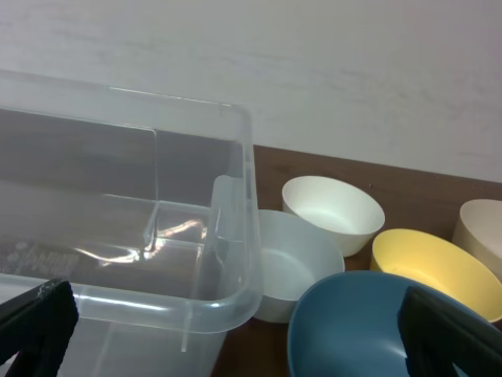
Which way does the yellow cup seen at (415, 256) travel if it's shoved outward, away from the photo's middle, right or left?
right

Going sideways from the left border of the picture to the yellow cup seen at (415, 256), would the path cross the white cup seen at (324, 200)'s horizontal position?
yes

